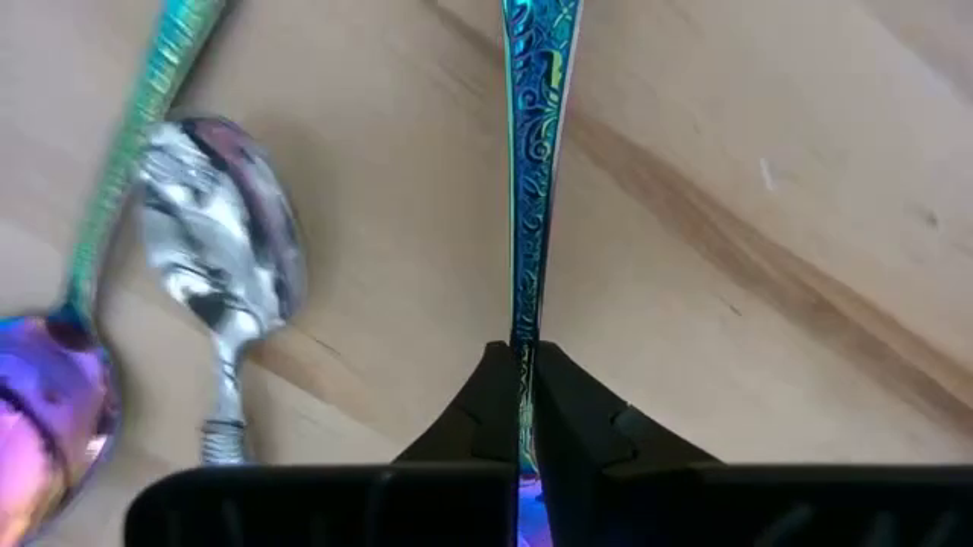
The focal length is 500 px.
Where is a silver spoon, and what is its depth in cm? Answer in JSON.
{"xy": [224, 252], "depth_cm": 10.8}
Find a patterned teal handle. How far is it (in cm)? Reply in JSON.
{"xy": [167, 47], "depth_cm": 10.1}
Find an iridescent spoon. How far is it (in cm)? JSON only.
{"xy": [58, 382], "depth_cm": 11.5}
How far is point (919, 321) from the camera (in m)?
0.123
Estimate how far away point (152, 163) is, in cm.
9.6
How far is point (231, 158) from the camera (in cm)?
9.7
